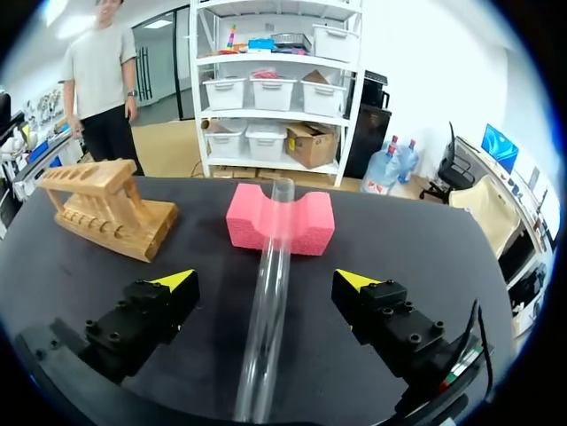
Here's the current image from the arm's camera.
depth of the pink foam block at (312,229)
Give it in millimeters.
approximately 134 mm
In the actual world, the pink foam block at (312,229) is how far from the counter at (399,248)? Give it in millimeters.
approximately 114 mm
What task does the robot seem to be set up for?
Handling a clear tube, perhaps to place it in a rack
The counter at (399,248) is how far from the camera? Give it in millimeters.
approximately 163 mm
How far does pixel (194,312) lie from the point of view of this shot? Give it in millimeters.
approximately 113 mm
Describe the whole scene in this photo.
Two black gripper arms with yellow tips reach over a dark table that holds a wooden rack, a notched foam piece and a clear tube. Behind the table, a person stands near white shelves filled with bins and a cardboard box. Large water bottles, a chair and a desk with a monitor are in the background on the right.
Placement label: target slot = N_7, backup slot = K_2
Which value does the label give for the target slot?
N_7
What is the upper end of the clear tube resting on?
The tube's upper end is resting in the notch of the pink foam block.
